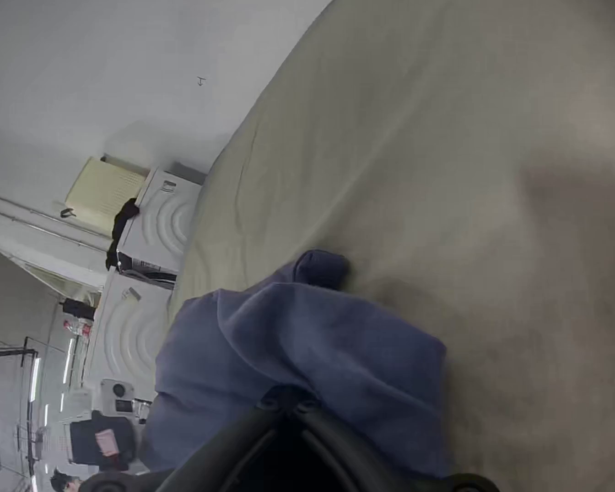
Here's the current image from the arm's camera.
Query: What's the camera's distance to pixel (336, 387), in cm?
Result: 7.8 cm
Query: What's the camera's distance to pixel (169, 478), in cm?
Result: 4.0 cm
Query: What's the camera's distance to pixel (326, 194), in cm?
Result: 17.3 cm
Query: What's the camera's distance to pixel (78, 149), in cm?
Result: 127.2 cm
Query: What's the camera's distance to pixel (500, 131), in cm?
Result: 7.8 cm
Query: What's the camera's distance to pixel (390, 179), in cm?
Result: 12.5 cm
